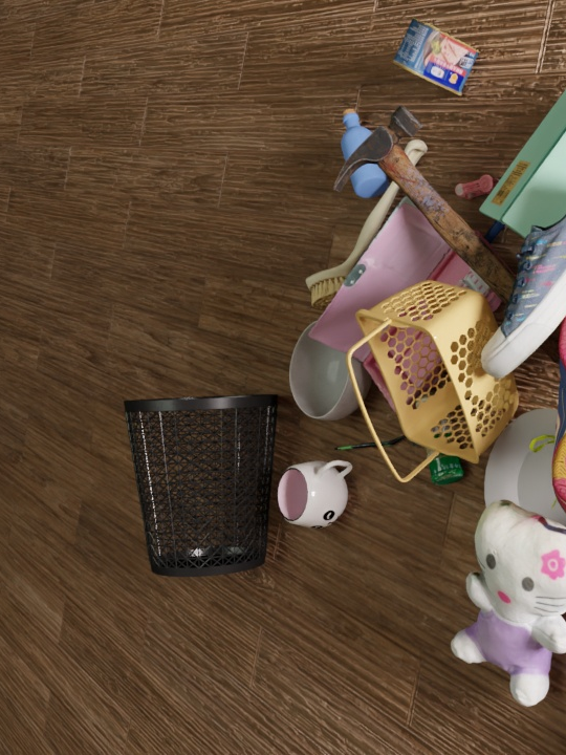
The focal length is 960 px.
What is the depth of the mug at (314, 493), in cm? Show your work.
Edge pixels: (277, 493), (348, 493)
Physical size: about 9.5 cm
Apparent size = 348 - 277 = 71 px
Distance = focal length * physical size / apparent size = 960 * 9.5 / 71 = 128.5 cm
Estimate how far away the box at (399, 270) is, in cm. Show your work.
Edge pixels: (312, 338), (432, 227)
Physical size: about 19.7 cm
Apparent size = sqrt((432 - 312)^2 + (338 - 227)^2) = 163 px
Distance = focal length * physical size / apparent size = 960 * 19.7 / 163 = 116.0 cm
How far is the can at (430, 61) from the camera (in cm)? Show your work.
Edge pixels: (402, 39), (470, 72)
Physical size: about 9.2 cm
Apparent size = sqrt((470 - 402)^2 + (72 - 39)^2) = 76 px
Distance = focal length * physical size / apparent size = 960 * 9.2 / 76 = 116.2 cm
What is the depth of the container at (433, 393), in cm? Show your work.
Edge pixels: (416, 283), (474, 463)
Physical size: about 20.6 cm
Apparent size = sqrt((474 - 416)^2 + (463 - 283)^2) = 189 px
Distance = focal length * physical size / apparent size = 960 * 20.6 / 189 = 104.6 cm
